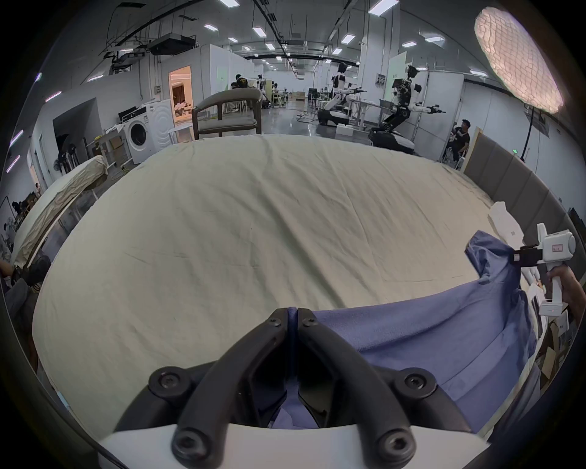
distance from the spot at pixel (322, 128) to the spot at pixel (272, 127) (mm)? approx. 1037mm
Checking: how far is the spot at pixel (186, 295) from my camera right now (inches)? approx. 8.0in
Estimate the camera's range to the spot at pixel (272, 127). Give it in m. approx. 3.131m
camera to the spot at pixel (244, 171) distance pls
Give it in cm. approx. 45.7cm
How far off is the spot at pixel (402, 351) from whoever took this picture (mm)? approx. 139mm
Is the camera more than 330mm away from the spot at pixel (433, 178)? yep
